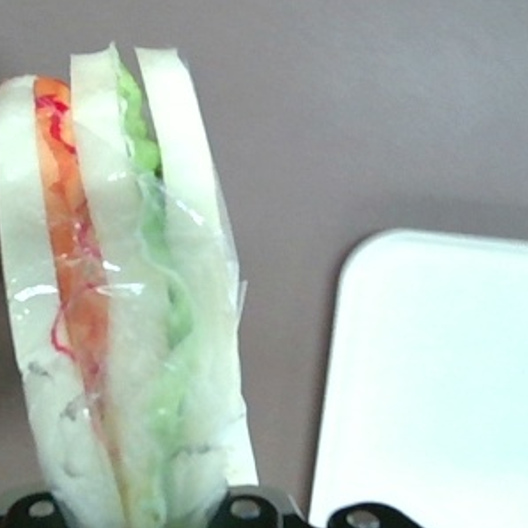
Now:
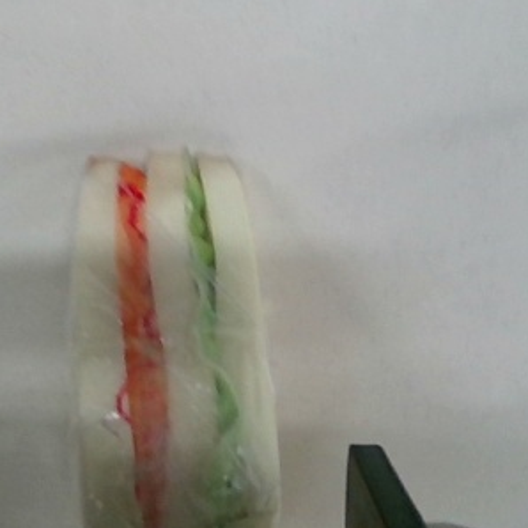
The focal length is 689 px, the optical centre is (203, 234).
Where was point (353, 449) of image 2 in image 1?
on the gripper
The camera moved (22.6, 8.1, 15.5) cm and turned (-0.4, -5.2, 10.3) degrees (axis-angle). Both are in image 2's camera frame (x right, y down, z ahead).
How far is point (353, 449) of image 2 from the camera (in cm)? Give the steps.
Same point in image 1: it moves with the camera, so can't triangulate
Depth: about 14.3 cm
